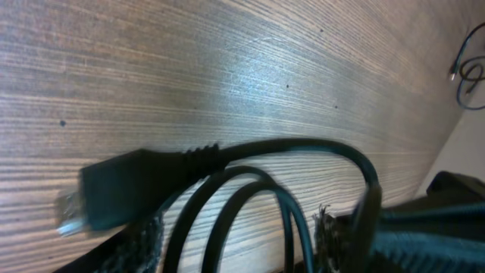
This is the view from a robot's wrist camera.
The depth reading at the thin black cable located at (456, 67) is 51 cm.
